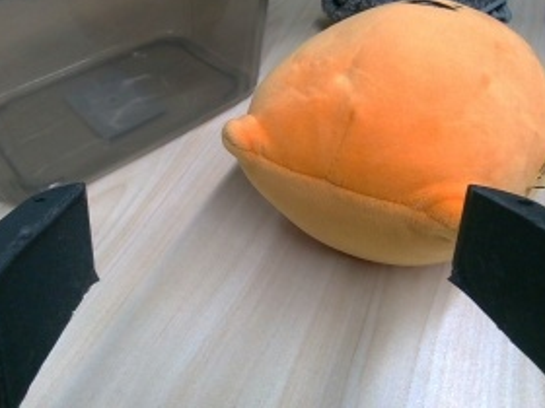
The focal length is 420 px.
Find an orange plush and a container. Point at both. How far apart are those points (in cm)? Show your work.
Orange plush: pixel (403, 111), depth: about 14.9 cm
Container: pixel (67, 49), depth: about 19.4 cm
Offset in the image plane: about 14.2 cm
Depth offset = 19.4 - 14.9 = 4.5 cm
Distance = sqrt(offset in the image plane^2 + depth offset^2) = sqrt(14.2^2 + 4.5^2) = 14.9 cm
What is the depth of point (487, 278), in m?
0.08
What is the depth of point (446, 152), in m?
0.14
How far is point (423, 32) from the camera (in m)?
0.16
